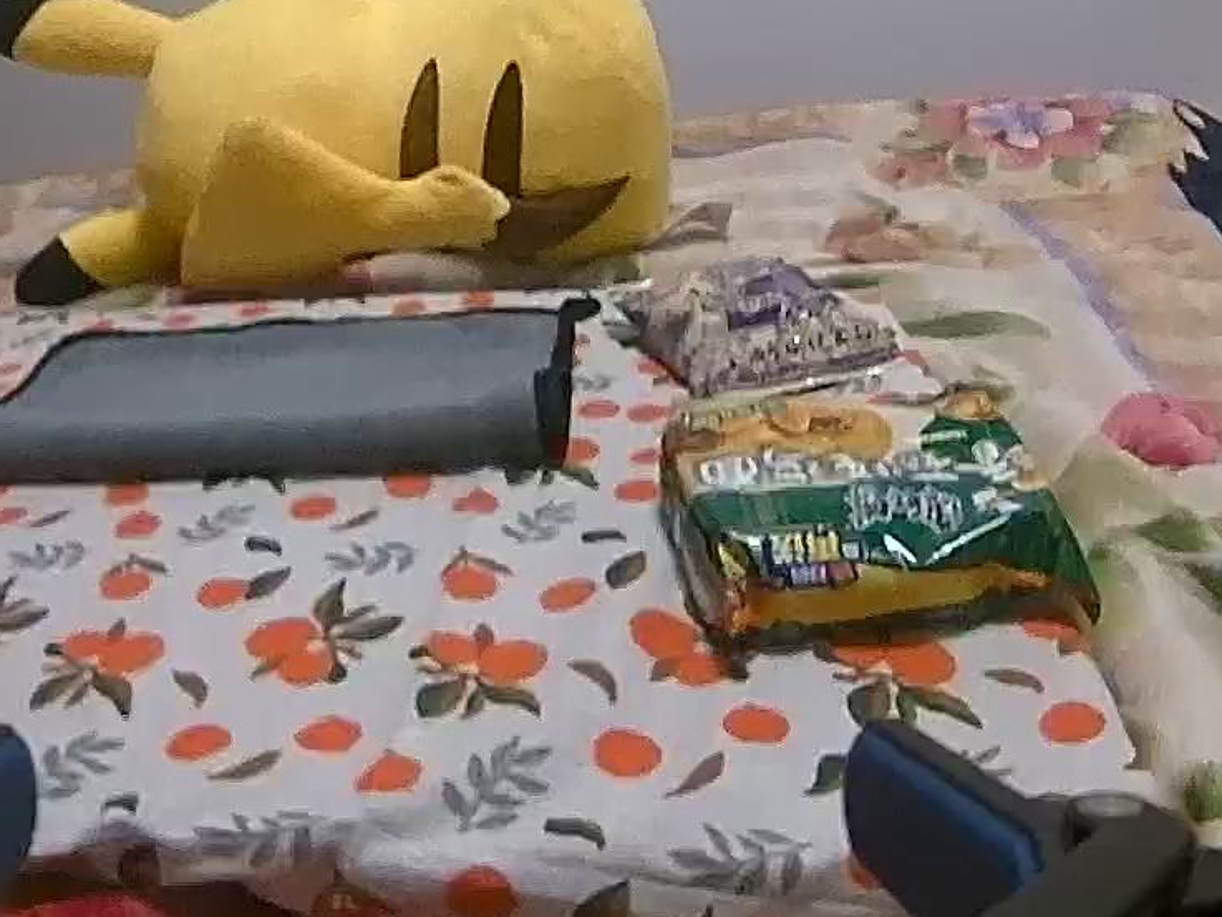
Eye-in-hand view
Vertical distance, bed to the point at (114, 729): 0.0 centimetres
